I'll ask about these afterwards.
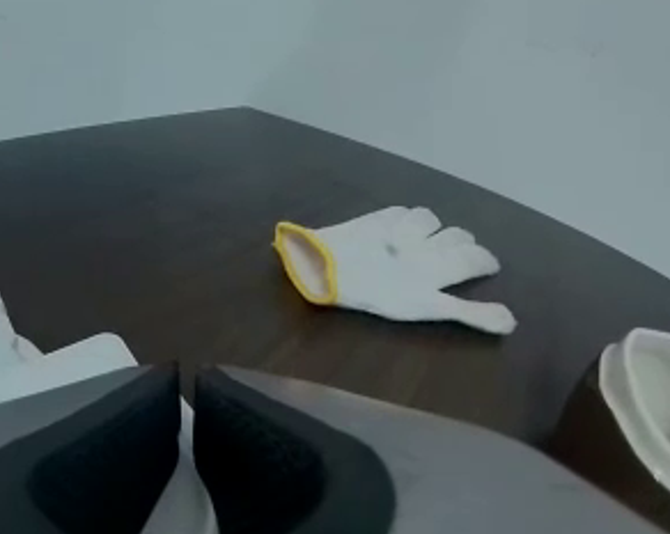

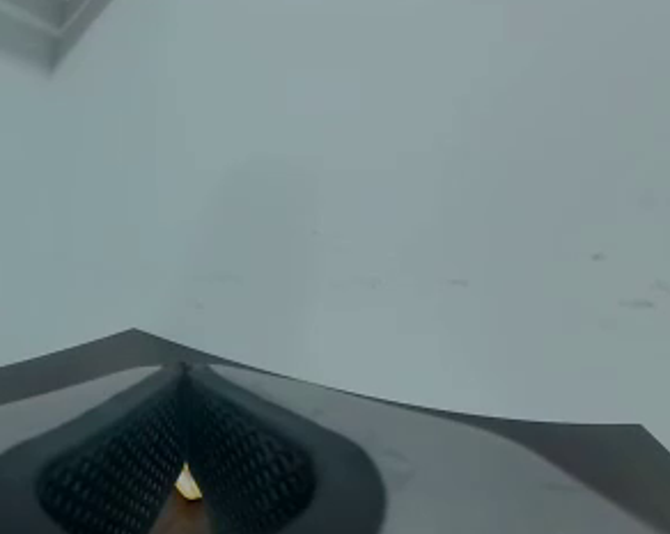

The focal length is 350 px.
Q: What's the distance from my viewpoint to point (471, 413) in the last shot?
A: around 0.768 meters
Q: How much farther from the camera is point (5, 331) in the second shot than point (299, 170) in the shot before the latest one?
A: 0.470 meters
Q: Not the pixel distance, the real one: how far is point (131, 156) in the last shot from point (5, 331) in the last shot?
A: around 0.853 meters
